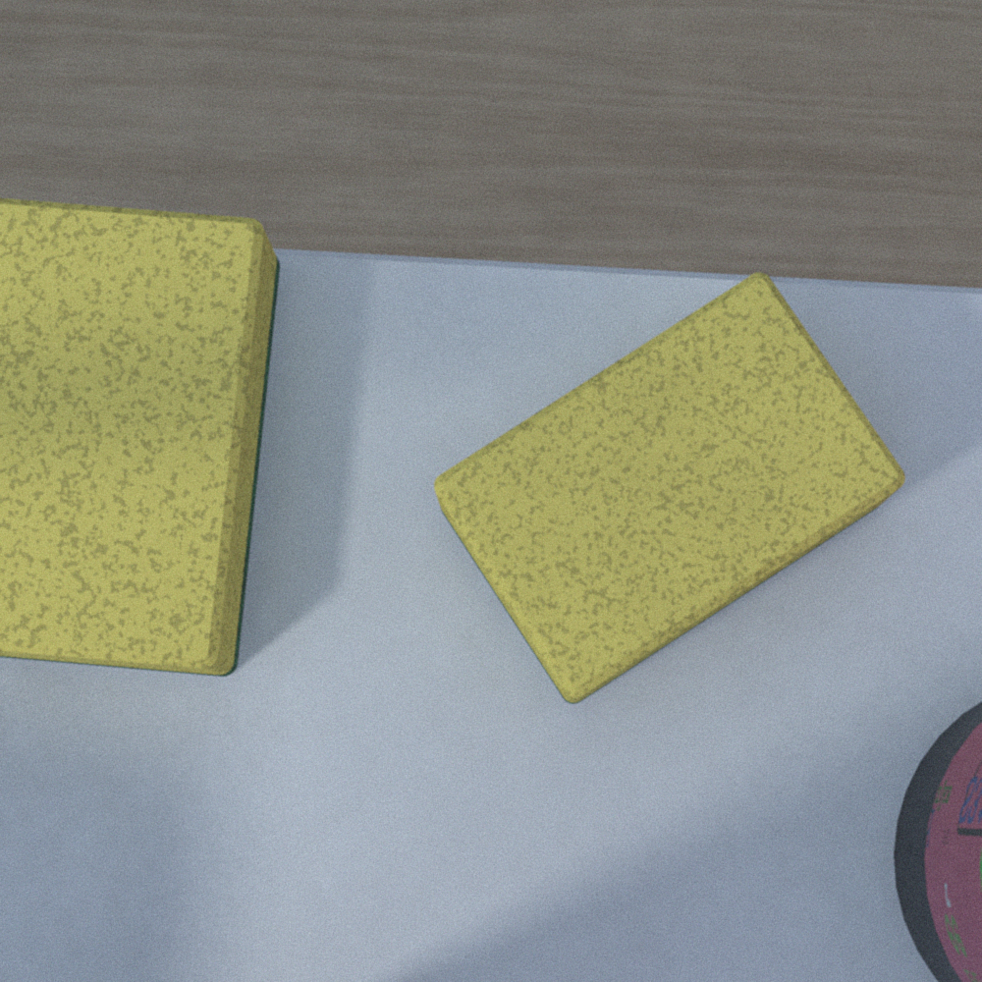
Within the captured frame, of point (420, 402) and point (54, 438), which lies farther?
point (420, 402)

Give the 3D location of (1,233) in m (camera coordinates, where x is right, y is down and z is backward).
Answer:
(-0.114, -0.060, -0.477)

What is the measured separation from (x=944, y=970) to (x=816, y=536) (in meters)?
0.10

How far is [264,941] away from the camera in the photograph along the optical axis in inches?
19.07

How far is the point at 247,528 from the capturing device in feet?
1.62

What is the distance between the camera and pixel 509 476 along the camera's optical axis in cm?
46.3

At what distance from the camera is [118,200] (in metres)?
1.20

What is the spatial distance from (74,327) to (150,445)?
3.3 cm

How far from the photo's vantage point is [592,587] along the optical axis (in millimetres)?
459

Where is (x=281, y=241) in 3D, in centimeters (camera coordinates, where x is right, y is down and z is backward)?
(-12.2, -14.6, -119.7)

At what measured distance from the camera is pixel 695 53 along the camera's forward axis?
120.9cm

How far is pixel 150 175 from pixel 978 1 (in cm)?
49.8

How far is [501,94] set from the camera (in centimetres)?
120.8

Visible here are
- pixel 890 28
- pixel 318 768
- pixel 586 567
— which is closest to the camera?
pixel 586 567

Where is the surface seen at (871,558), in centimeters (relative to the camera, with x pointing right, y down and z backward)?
(9.2, 1.6, -49.5)

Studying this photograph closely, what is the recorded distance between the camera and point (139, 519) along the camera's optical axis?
0.47m

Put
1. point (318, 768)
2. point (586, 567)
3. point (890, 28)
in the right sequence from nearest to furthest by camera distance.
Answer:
point (586, 567), point (318, 768), point (890, 28)

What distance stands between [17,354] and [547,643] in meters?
0.14

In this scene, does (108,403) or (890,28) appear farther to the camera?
(890,28)

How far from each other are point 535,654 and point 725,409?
0.07m

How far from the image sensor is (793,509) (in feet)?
1.51

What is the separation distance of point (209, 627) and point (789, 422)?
13.9cm
